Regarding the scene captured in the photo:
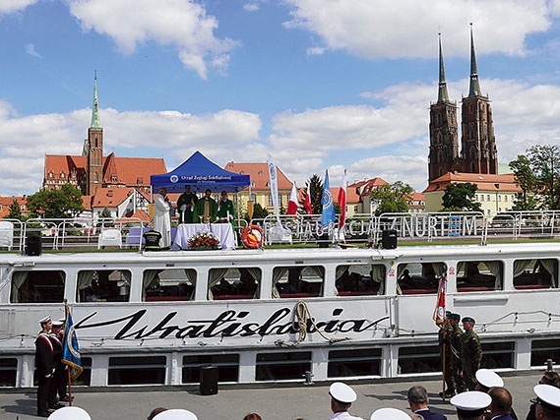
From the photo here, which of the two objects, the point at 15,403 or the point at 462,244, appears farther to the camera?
the point at 462,244

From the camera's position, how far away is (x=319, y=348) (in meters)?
11.3

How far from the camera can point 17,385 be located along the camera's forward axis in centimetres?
1063

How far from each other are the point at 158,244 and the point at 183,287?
1.05 metres

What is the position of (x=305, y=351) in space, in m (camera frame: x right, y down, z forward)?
(0.50, 2.78, 11.30)

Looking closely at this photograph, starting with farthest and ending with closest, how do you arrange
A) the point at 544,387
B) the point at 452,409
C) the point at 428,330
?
the point at 428,330 → the point at 452,409 → the point at 544,387

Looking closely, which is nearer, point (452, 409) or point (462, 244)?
point (452, 409)

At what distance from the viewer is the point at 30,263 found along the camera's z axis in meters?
11.0

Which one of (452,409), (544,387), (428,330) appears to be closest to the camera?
(544,387)

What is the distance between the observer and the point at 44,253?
40.6 feet

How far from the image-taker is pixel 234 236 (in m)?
13.0

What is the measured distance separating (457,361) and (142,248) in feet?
22.5

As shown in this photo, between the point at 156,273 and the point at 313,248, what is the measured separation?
3505 mm

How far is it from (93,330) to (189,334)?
5.88 feet

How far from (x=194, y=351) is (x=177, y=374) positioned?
537 millimetres

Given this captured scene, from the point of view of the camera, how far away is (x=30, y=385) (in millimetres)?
10636

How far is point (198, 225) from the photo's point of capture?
12289mm

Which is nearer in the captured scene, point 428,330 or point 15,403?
point 15,403

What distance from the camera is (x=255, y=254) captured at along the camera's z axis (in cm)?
1176

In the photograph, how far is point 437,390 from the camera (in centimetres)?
1096

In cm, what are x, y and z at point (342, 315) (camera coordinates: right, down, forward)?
(125, 209, 1146)

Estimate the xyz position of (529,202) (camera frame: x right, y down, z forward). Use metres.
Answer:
(27.23, -0.85, 62.93)

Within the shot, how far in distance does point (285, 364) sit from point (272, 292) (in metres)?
1.42
